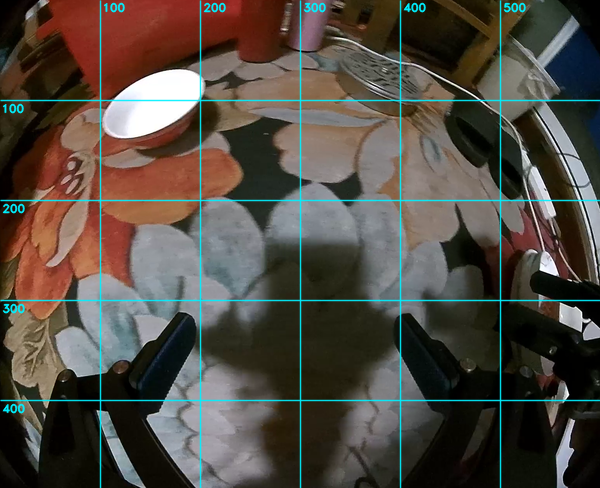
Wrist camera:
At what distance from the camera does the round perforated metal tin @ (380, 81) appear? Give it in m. 0.259
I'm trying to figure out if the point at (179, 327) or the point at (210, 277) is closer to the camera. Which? point at (179, 327)
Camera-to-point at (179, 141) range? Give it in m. 0.213
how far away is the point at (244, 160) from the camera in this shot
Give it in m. 0.219
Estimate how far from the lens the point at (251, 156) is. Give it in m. 0.222
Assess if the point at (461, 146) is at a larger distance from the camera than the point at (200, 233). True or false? true
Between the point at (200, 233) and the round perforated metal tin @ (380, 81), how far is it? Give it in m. 0.295
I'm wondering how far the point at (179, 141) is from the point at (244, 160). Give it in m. 0.078
